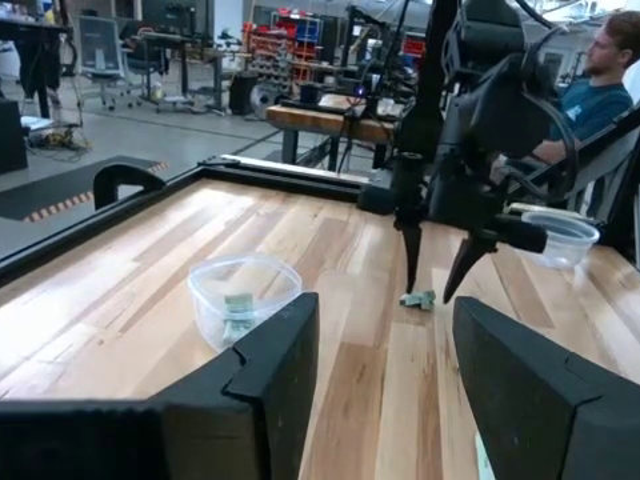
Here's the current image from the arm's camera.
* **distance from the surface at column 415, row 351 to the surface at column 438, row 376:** 35 mm
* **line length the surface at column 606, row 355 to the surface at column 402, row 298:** 211 mm
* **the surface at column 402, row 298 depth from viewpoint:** 470 mm
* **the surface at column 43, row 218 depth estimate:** 2637 mm
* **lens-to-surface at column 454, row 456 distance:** 285 mm
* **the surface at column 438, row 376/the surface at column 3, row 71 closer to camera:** The surface at column 438, row 376
